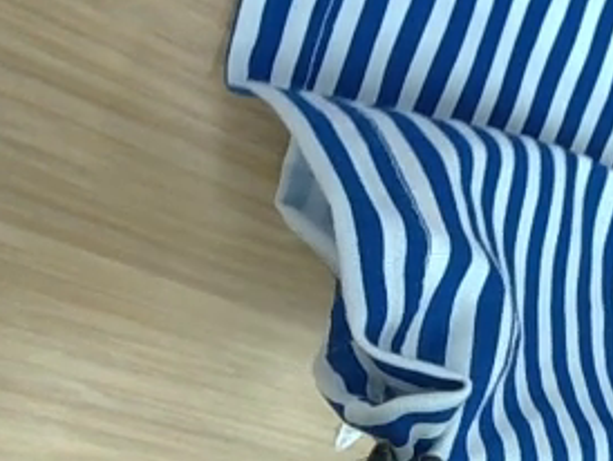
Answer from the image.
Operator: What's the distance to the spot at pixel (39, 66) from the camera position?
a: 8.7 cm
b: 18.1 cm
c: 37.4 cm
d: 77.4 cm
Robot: b: 18.1 cm
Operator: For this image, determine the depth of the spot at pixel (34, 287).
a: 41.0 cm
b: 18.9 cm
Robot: b: 18.9 cm
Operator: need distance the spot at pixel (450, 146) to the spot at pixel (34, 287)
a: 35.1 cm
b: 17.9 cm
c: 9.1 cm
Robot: c: 9.1 cm
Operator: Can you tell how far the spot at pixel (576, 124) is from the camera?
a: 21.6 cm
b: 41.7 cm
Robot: a: 21.6 cm
